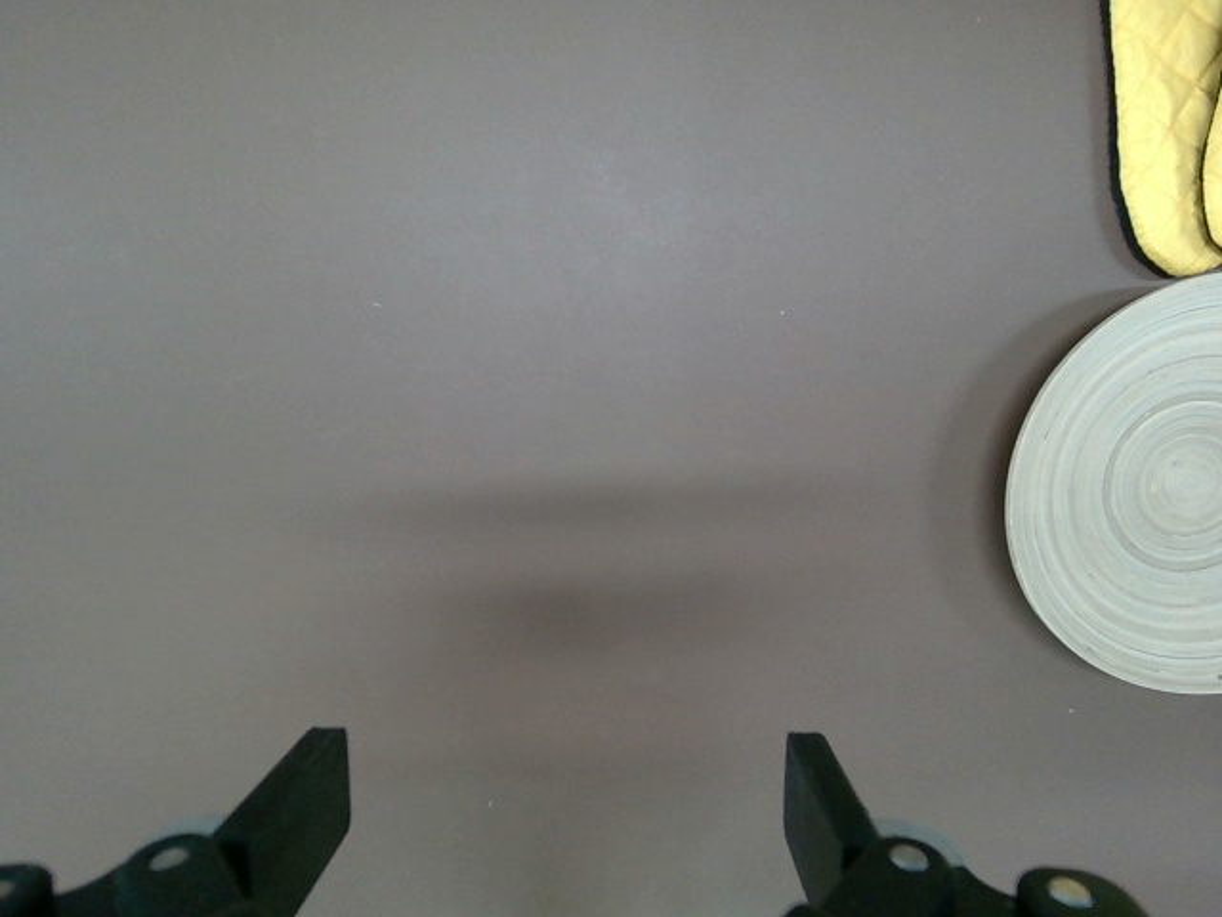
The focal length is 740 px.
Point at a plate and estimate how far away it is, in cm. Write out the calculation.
Position in the image: (1114, 488)
Edges: (1113, 316), (1113, 673)
Size in the image = 673 - 316 = 357 px
Real size ≈ 25.7 cm
Distance from the camera = focal length × real size / size in the image = 740 × 25.7 / 357 = 53.3 cm
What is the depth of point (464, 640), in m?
0.552
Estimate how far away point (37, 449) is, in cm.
52.6
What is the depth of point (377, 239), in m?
0.504
